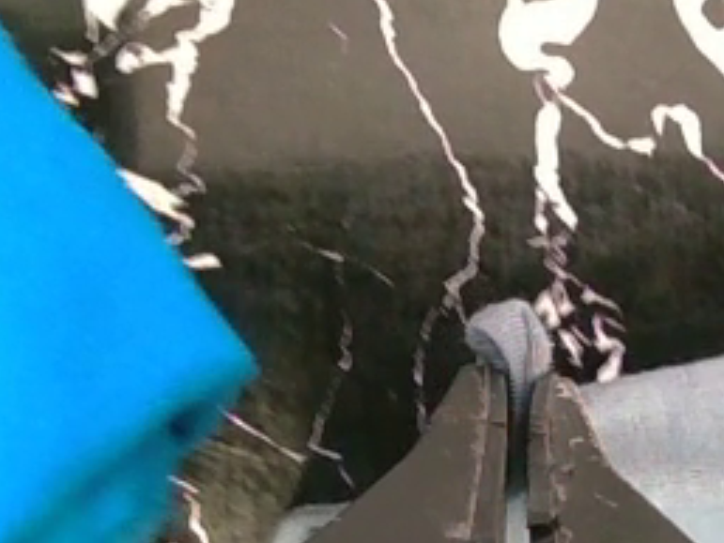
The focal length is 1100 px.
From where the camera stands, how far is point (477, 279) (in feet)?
0.750

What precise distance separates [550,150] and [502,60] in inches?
0.85

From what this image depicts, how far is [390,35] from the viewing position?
9.06 inches

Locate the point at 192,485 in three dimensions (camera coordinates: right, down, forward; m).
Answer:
(-0.032, 0.042, 0.223)

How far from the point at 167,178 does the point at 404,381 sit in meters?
0.062

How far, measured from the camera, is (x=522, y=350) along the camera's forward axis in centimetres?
15.0

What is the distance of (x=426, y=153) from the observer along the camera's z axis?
22.9 centimetres

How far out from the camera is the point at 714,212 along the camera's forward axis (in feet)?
0.764

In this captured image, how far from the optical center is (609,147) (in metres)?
0.232

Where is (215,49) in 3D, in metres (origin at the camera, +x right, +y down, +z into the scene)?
(-0.029, -0.045, 0.228)

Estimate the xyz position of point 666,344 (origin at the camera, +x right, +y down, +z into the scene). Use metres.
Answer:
(0.066, 0.016, 0.231)

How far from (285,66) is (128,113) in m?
0.032

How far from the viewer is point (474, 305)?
0.229 meters

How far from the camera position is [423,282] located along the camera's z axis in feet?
0.748

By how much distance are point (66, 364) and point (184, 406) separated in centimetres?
1.3

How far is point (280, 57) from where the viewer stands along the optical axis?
0.228 metres
